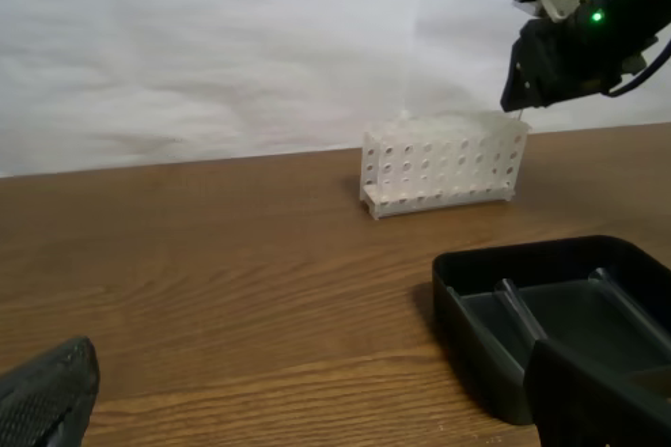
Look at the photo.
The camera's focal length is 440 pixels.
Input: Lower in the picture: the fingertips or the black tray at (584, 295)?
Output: the fingertips
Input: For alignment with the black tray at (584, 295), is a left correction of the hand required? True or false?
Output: false
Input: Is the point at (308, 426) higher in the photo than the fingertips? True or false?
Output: false
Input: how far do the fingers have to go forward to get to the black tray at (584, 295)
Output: 244 millimeters
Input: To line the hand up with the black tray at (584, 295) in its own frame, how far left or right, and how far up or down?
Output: right by 222 millimeters; down by 164 millimeters
